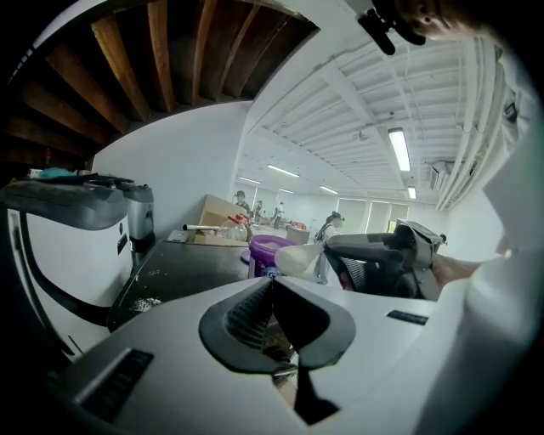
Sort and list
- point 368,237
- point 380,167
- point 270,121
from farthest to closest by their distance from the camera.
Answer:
point 380,167 → point 270,121 → point 368,237

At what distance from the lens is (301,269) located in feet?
0.524

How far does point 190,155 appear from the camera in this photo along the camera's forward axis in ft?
4.073

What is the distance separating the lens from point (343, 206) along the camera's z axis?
16.197ft

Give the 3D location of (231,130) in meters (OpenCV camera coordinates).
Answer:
(-0.495, -1.084, 1.427)

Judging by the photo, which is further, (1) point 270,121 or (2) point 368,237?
(1) point 270,121

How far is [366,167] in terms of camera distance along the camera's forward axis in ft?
9.210

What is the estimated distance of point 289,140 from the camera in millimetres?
2529

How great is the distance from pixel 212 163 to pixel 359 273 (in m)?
1.652

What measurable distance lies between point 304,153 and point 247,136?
1.367 meters

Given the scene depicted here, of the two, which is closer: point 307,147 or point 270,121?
point 270,121

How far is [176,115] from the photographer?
1.018 metres

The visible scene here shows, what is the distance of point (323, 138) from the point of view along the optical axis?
2201 mm

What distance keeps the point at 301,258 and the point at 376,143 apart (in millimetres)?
2812

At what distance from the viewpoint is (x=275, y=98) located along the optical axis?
1.174 metres

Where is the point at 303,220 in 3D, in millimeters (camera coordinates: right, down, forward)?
(1428, 229, 5539)

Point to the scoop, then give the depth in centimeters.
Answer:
(297, 260), 16.7 centimeters

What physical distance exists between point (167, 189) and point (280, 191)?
194.45 inches
